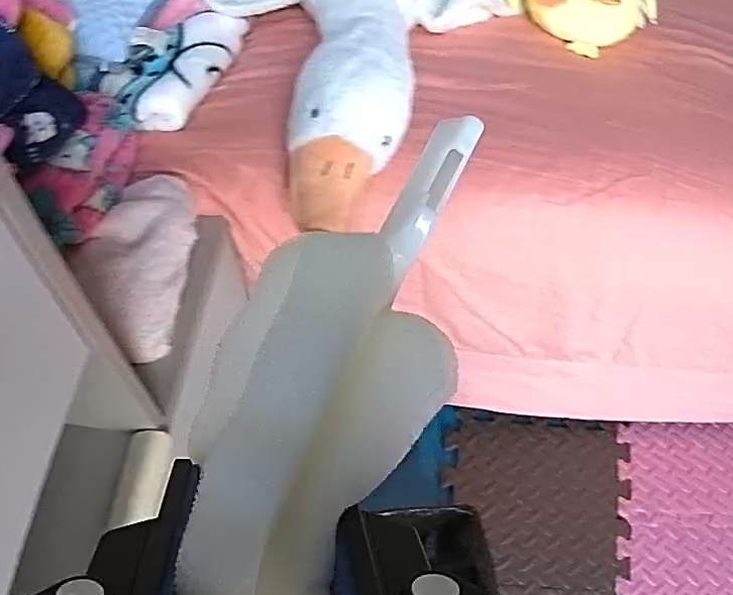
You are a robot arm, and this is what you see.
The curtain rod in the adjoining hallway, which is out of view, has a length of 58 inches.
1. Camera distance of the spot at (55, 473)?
about 50.8 centimeters
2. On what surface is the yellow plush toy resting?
The yellow plush toy is resting on a bed covered with a pink sheet.
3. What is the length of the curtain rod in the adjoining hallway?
The curtain rod in the adjoining hallway is 58 inches long.
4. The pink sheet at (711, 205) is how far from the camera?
about 65.7 centimeters
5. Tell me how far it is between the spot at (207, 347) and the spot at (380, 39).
about 40.6 centimeters
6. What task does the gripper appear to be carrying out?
The gripper appears to be holding or moving a slender white object with a grey slot near its end.
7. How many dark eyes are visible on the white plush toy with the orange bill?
Two dark eyes are visible on the plush toy.
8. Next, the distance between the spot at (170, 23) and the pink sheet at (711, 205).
about 75.2 centimeters
